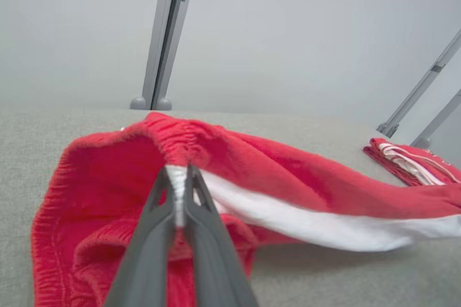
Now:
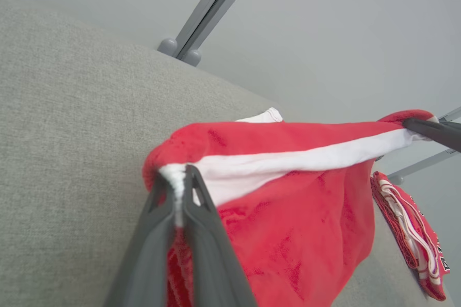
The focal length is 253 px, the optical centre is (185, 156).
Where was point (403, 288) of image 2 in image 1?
[452, 248]
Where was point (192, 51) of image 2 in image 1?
[161, 100]
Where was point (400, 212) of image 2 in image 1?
[415, 169]
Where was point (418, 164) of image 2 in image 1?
[437, 119]
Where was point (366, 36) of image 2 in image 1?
[312, 25]
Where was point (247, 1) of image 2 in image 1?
[188, 41]
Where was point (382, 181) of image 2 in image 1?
[381, 145]
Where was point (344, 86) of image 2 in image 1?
[317, 76]
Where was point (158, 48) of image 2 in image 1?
[129, 110]
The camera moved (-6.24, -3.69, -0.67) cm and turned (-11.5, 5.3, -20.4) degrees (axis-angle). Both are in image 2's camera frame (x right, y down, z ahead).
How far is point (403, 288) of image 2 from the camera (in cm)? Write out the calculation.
Match in image 1: (452, 248)
Lens distortion: too large to triangulate
Depth ~ 31.4 cm
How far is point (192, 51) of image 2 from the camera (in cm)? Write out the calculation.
Match in image 1: (161, 100)
Lens distortion: small
With the camera's turn undone = (161, 100) rotated by (11.5, -5.3, 20.4) degrees = (167, 34)
Disparity in x = 167 - 192 = -25 px
Pixels from centre = 167 - 185 = -18 px
Depth = (focal length * move right - pixels from centre * move ahead) / disparity = (253 * (-6.24) - (-18) * (-0.67)) / (-25) = (-1578.72 - 12.06) / (-25) = -1590.78 / (-25) = 63.6 cm
